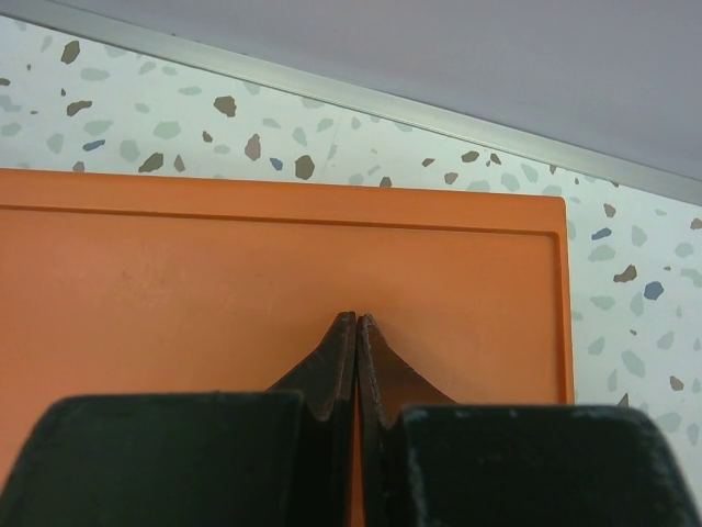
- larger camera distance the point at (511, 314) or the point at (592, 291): point at (592, 291)
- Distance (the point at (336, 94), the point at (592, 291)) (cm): 24
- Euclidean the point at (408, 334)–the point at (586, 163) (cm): 26
